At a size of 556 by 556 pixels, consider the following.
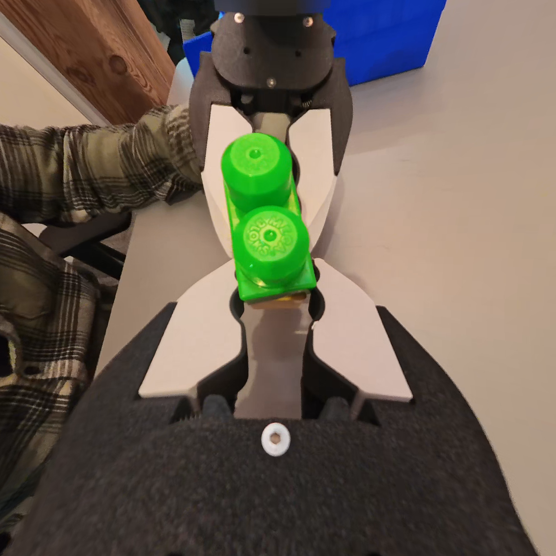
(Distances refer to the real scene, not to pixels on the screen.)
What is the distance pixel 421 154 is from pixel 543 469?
266 millimetres

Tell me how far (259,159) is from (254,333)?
0.573 ft

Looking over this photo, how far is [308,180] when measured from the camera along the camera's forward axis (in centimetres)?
14.1

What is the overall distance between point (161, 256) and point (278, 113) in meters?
0.224

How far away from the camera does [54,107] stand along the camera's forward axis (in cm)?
160.7

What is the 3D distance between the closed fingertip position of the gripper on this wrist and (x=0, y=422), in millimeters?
325

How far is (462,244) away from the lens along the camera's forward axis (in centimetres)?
20.2

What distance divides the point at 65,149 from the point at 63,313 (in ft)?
0.694

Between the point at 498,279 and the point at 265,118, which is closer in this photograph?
the point at 265,118

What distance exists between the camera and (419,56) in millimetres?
271

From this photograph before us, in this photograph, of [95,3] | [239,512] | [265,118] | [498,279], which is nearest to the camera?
[239,512]

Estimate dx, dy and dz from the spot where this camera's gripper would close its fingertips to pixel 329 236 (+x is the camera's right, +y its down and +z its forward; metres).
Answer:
(0.053, -0.034, 0.098)

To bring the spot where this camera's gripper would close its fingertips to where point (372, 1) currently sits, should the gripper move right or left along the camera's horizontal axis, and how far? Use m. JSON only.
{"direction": "right", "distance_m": 0.092}

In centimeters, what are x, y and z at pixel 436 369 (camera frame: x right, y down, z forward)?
(4.7, 2.7, 6.9)

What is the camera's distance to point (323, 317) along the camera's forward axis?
3.39 inches

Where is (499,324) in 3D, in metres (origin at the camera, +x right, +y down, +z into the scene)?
(0.166, 0.035, 0.175)

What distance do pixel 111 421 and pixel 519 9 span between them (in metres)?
0.520

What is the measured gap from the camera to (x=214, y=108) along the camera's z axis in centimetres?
14.1

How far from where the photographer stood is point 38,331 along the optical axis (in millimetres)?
284

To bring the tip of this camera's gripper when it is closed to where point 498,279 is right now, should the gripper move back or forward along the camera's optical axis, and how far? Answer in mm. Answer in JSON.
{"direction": "forward", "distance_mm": 42}

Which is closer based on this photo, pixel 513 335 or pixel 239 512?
pixel 239 512

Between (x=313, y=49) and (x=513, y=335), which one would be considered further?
(x=513, y=335)

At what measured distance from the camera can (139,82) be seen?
0.528 metres

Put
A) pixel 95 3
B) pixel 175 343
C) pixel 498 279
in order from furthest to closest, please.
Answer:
pixel 95 3, pixel 498 279, pixel 175 343

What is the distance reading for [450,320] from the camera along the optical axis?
185 millimetres

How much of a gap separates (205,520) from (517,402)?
0.706 feet

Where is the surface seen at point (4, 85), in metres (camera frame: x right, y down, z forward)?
(-1.632, -1.147, 1.391)
